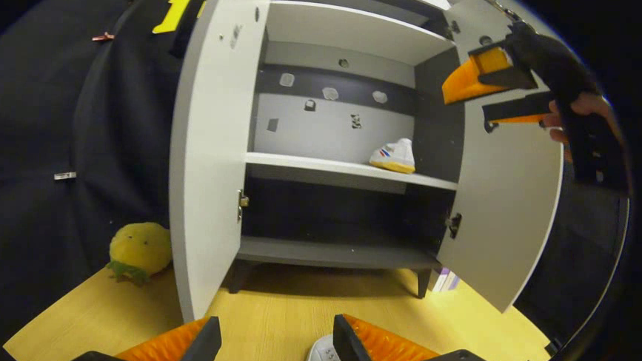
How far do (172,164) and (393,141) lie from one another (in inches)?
26.79

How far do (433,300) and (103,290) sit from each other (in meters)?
0.83

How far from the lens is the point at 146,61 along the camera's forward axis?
63.9 cm

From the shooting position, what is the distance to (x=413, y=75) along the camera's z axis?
712 millimetres

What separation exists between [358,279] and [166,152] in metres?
0.80

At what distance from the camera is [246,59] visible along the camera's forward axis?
0.990 feet

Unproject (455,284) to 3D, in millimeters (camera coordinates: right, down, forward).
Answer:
(420, 324, 561)

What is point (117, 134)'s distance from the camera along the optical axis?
637 mm

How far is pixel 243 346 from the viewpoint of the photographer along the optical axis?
29.4 centimetres

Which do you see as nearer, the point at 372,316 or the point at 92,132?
the point at 372,316

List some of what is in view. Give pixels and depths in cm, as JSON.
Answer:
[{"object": "wooden floor", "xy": [261, 355], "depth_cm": 28.2}]

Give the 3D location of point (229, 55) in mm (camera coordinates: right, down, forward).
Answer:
(-94, -167, 222)

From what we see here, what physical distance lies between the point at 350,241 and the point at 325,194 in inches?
7.72

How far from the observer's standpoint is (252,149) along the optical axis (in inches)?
23.98

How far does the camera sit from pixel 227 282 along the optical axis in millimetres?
481

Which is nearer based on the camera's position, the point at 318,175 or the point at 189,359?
the point at 189,359

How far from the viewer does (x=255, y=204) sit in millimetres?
664

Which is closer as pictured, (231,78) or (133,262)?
(231,78)
